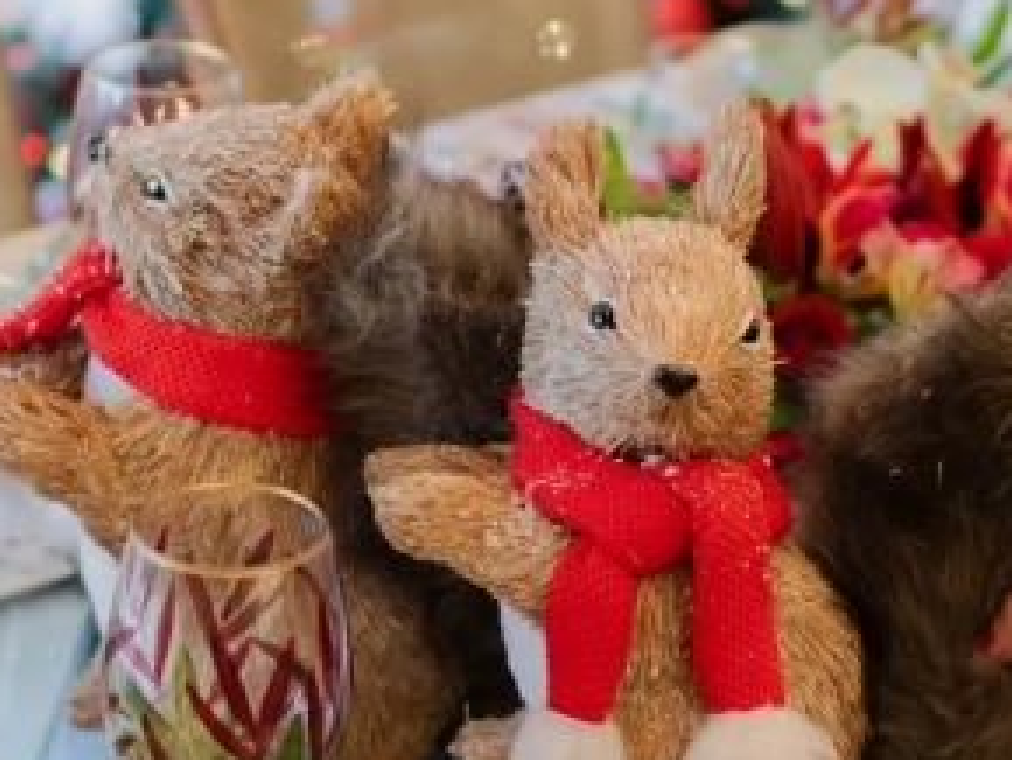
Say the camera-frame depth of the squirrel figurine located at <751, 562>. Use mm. Around 1310 mm.
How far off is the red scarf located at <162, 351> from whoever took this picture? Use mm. Around 1393 mm.
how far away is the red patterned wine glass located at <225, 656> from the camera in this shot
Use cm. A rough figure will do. 128 cm.
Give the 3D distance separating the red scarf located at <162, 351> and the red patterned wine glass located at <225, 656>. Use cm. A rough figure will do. It comes to 16 cm.
